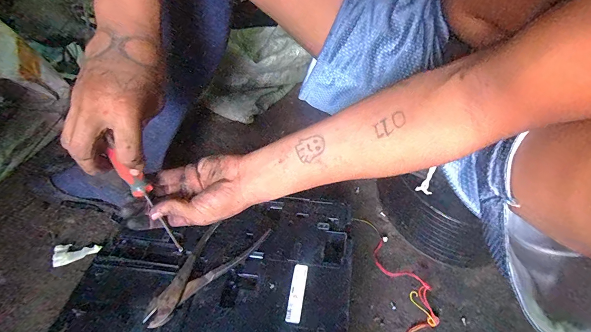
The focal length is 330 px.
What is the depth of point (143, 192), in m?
0.362
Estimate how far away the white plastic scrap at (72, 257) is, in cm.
53.7
